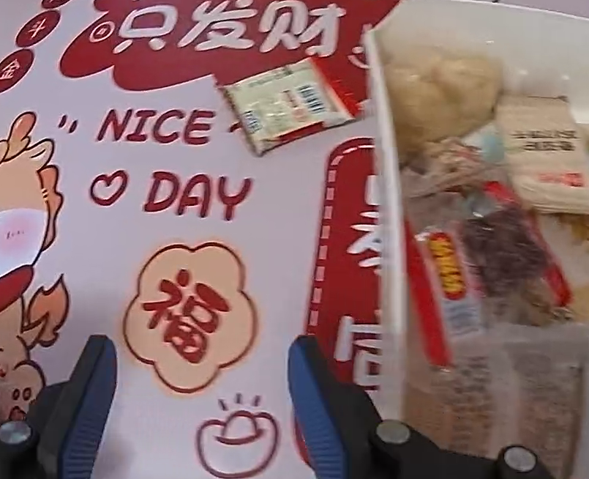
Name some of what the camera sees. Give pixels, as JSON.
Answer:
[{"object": "white bin", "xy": [387, 195]}]

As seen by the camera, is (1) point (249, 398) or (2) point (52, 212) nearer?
(1) point (249, 398)

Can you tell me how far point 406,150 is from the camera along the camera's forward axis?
256mm

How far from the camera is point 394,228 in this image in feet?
0.571

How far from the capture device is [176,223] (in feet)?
0.910

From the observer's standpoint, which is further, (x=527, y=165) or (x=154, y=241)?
(x=154, y=241)

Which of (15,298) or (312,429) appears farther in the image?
(15,298)

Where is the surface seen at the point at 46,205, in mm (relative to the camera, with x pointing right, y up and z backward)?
(-179, 25, -289)

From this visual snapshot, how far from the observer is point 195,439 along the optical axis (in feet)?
0.724

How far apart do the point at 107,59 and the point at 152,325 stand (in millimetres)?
250

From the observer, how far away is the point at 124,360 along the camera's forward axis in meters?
0.240

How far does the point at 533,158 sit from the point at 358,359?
0.490 ft

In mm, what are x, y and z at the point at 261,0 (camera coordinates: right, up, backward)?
(-22, 220, -371)

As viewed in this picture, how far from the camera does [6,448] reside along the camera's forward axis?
0.205 ft

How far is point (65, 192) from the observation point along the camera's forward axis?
293 millimetres

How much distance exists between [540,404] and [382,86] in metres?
0.162

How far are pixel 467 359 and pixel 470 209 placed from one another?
0.074 m

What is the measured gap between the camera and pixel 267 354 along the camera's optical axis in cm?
24.0
